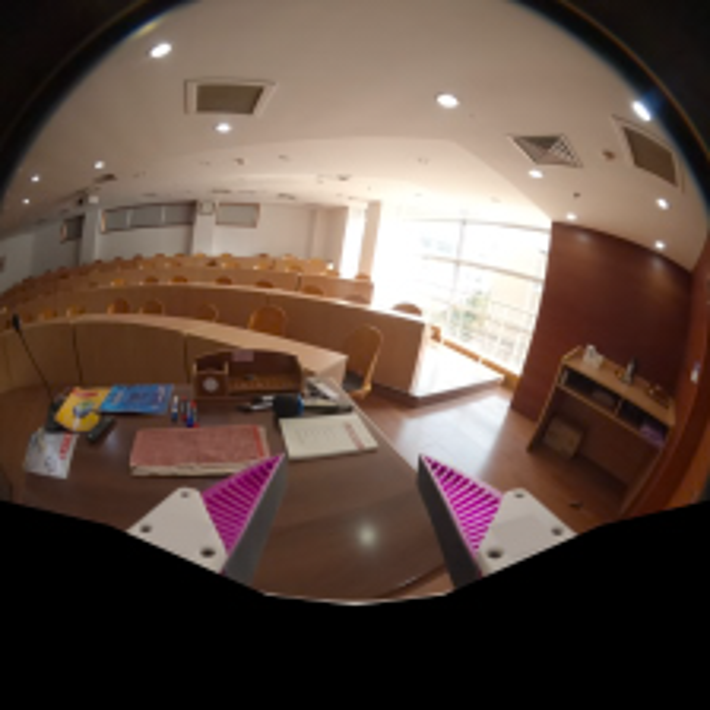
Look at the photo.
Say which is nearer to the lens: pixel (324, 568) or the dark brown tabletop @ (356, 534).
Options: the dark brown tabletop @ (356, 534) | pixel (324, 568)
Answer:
pixel (324, 568)
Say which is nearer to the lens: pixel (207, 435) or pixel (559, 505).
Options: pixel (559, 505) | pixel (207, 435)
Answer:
pixel (207, 435)
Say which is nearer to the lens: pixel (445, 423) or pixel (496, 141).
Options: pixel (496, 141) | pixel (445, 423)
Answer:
pixel (496, 141)
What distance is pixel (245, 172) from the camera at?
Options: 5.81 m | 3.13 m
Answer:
3.13 m
